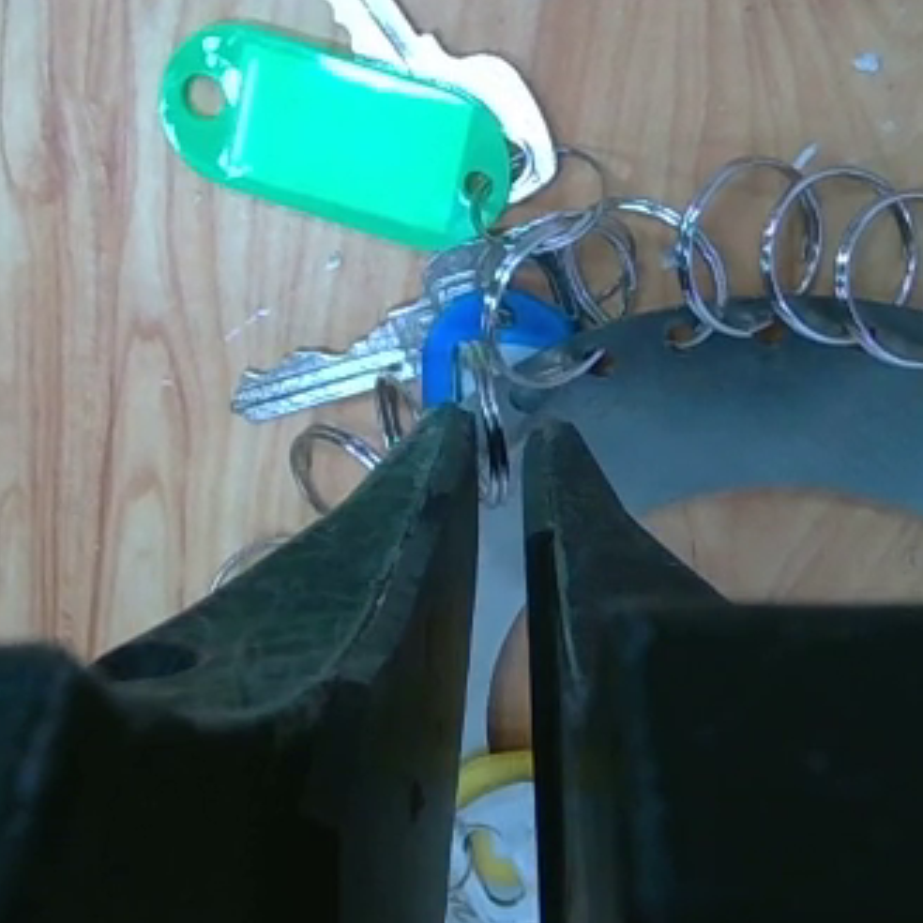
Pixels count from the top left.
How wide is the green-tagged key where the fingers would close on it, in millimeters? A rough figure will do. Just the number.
21

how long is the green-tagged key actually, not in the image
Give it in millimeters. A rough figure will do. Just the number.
49

